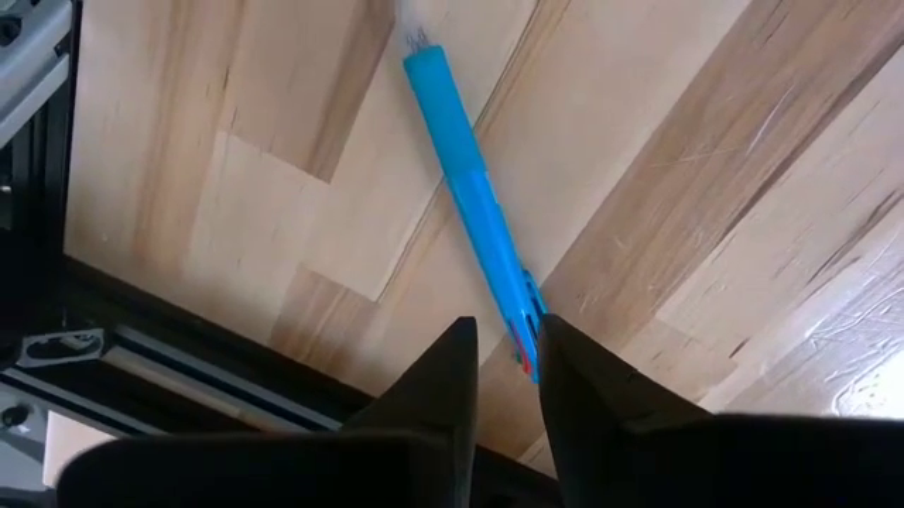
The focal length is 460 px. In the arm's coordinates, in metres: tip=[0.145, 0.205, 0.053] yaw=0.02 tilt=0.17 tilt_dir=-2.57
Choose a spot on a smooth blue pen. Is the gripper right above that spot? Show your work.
Smooth blue pen: at (471, 198)
Spot straight below the gripper: (516, 237)
Error right in the image ≈ -0.016 m
Error up in the image ≈ 0.015 m
Image right, in the arm's axes = (cos(yaw), sin(yaw)) = (cos(0.02), sin(0.02)) = (1.000, 0.020)
Image up, in the arm's axes = (-sin(yaw), cos(yaw)) = (-0.020, 1.000)
Move = error right × image right + error up × image up = -0.016 × (1.000, 0.020) + 0.015 × (-0.020, 1.000) = (-0.016, 0.015) m
Target = tip + move = (0.145, 0.205) + (-0.016, 0.015) = (0.129, 0.220) m
Distance to move = √((-0.016)² + 0.015²) = 0.022 m
Lined up (within 0.02 m)? 0.022 ≥ 0.02, so no
